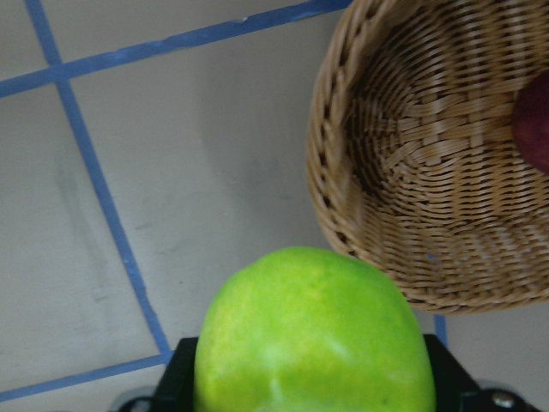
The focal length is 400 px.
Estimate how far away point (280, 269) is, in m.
0.125
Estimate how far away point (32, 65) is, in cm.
26.1
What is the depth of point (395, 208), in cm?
30.2
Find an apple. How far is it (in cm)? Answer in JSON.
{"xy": [310, 330], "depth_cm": 10.6}
